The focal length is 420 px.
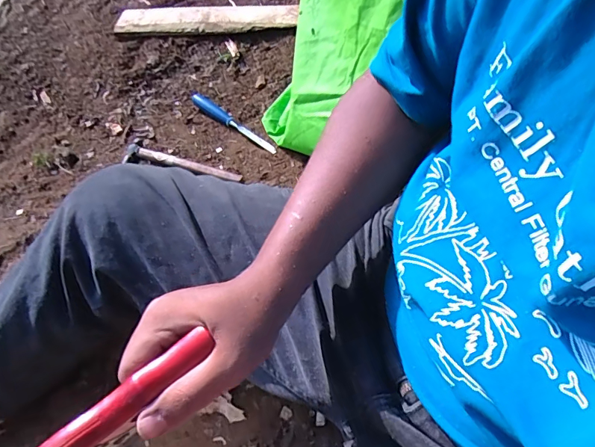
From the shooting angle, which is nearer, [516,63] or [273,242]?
[516,63]

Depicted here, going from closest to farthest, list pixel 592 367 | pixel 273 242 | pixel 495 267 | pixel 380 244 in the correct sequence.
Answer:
pixel 592 367 → pixel 495 267 → pixel 273 242 → pixel 380 244

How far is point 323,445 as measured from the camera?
20.18 inches

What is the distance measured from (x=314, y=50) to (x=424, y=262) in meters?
0.520

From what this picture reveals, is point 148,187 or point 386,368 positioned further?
point 148,187

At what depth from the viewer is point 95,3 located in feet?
3.874

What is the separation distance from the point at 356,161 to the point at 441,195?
0.075 metres

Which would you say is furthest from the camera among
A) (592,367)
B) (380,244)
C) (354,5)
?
(354,5)

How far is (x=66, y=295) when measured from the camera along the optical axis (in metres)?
0.470

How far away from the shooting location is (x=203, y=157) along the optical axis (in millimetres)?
780

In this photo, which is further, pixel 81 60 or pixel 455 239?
pixel 81 60

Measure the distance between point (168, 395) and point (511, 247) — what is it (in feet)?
0.688

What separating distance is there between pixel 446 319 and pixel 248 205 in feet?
0.808

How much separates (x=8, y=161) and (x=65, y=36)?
1.441 feet

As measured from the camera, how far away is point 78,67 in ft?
3.370

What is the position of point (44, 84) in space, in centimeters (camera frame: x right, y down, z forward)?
(-61.1, -33.5, 101.2)

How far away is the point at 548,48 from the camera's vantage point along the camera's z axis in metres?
0.196

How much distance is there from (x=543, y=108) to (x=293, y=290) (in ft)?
0.629

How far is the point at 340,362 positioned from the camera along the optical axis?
1.151 ft

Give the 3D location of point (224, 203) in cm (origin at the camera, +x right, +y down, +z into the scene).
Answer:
(-7.6, -2.1, 43.9)

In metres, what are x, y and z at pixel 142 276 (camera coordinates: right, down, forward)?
(-0.163, 0.055, 0.446)

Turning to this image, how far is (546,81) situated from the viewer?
201 mm

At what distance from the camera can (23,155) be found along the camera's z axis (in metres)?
0.909
